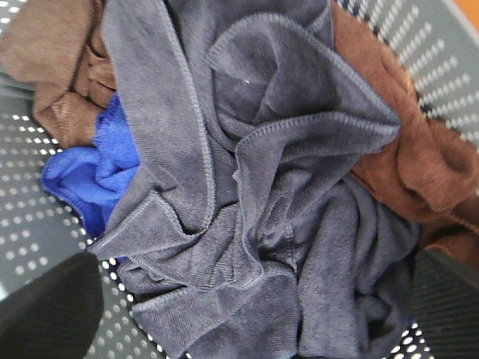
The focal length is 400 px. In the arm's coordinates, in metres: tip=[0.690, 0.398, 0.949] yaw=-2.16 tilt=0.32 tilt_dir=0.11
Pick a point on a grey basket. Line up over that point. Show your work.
Grey basket: at (24, 226)
Going straight down, the gripper lands at: (301, 193)
Gap right in the picture ≈ -0.169 m
Gap up in the picture ≈ -0.019 m
Picture right, in the arm's axes = (cos(yaw), sin(yaw)) = (cos(-2.16), sin(-2.16)) = (-0.556, -0.831)
Picture up, in the arm's axes = (-sin(yaw), cos(yaw)) = (0.831, -0.556)
Move = gap right × picture right + gap up × picture up = -0.169 × (-0.556, -0.831) + (-0.019) × (0.831, -0.556) = (0.078, 0.151) m
New position = tip + move = (0.690, 0.398) + (0.078, 0.151) = (0.768, 0.549) m
Distance to move = √(0.078² + 0.151²) = 0.170 m
Lined up already (within 0.02 m)? 0.170 ≥ 0.02, so no
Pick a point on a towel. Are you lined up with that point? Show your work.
Towel: at (266, 218)
Going straight down, the gripper lands at: (301, 193)
Gap right in the picture ≈ -0.024 m
Gap up in the picture ≈ -0.017 m
Picture right, in the arm's axes = (cos(yaw), sin(yaw)) = (cos(-2.16), sin(-2.16)) = (-0.556, -0.831)
Picture up, in the arm's axes = (-sin(yaw), cos(yaw)) = (0.831, -0.556)
Move = gap right × picture right + gap up × picture up = -0.024 × (-0.556, -0.831) + (-0.017) × (0.831, -0.556) = (-0.001, 0.029) m
New position = tip + move = (0.690, 0.398) + (-0.001, 0.029) = (0.689, 0.427) m
Distance to move = √((-0.001)² + 0.029²) = 0.029 m
Lined up (within 0.02 m)? 0.029 ≥ 0.02, so no
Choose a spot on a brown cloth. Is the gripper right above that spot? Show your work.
Brown cloth: at (403, 152)
Going straight down, the gripper lands at: (301, 193)
Gap right in the picture ≈ 0.063 m
Gap up in the picture ≈ 0.033 m
Picture right, in the arm's axes = (cos(yaw), sin(yaw)) = (cos(-2.16), sin(-2.16)) = (-0.556, -0.831)
Picture up, in the arm's axes = (-sin(yaw), cos(yaw)) = (0.831, -0.556)
Move = gap right × picture right + gap up × picture up = 0.063 × (-0.556, -0.831) + 0.033 × (0.831, -0.556) = (-0.008, -0.071) m
New position = tip + move = (0.690, 0.398) + (-0.008, -0.071) = (0.682, 0.327) m
Distance to move = √((-0.008)² + (-0.071)²) = 0.071 m
Lined up (within 0.02 m)? 0.071 ≥ 0.02, so no
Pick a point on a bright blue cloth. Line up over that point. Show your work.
Bright blue cloth: at (89, 176)
Going straight down, the gripper lands at: (301, 193)
Gap right in the picture ≈ -0.155 m
Gap up in the picture ≈ 0.008 m
Picture right, in the arm's axes = (cos(yaw), sin(yaw)) = (cos(-2.16), sin(-2.16)) = (-0.556, -0.831)
Picture up, in the arm's axes = (-sin(yaw), cos(yaw)) = (0.831, -0.556)
Move = gap right × picture right + gap up × picture up = -0.155 × (-0.556, -0.831) + 0.008 × (0.831, -0.556) = (0.093, 0.124) m
New position = tip + move = (0.690, 0.398) + (0.093, 0.124) = (0.783, 0.522) m
Distance to move = √(0.093² + 0.124²) = 0.155 m
Lined up already (within 0.02 m)? 0.155 ≥ 0.02, so no
